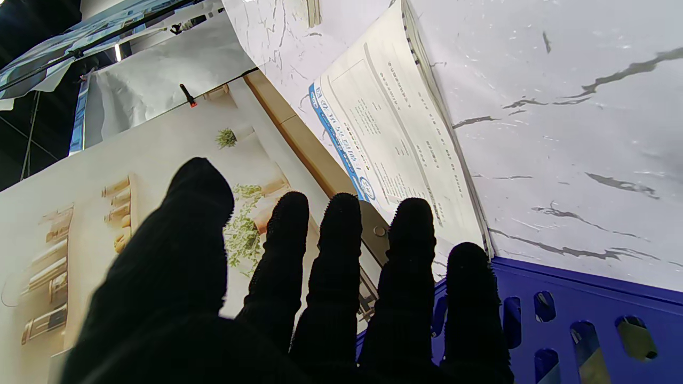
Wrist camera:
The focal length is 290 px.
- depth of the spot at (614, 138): 119mm.
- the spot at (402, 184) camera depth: 333mm.
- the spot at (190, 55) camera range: 2304mm.
